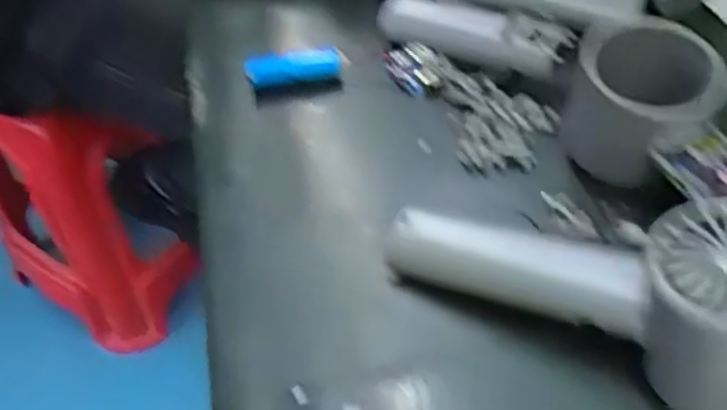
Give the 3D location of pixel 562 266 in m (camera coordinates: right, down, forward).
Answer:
(0.075, 0.023, 0.271)

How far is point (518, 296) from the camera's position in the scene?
27.5 cm

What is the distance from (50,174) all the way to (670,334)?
0.97m

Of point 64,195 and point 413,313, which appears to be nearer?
point 413,313

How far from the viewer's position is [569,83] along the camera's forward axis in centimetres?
36.1

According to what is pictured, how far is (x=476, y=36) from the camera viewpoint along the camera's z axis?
391 millimetres

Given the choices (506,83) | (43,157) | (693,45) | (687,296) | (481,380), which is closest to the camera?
(687,296)

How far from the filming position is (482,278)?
28.4cm

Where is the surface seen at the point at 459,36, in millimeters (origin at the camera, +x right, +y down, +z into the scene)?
(53, -92, 397)

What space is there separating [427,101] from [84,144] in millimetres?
745

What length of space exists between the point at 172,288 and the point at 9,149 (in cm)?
33.0

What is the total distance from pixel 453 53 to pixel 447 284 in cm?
15.7

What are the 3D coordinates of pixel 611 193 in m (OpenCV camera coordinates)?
(0.112, -0.005, 0.325)

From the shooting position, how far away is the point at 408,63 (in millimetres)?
403

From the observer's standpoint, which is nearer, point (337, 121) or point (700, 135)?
point (700, 135)

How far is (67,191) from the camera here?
1.06 meters

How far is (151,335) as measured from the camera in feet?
3.98

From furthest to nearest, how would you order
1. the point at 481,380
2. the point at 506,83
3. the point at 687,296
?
the point at 506,83 → the point at 481,380 → the point at 687,296

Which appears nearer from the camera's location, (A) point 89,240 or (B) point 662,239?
(B) point 662,239

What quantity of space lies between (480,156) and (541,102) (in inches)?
1.88

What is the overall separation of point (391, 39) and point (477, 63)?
0.06 m

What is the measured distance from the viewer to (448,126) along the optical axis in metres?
0.38

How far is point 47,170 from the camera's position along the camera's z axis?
1039mm
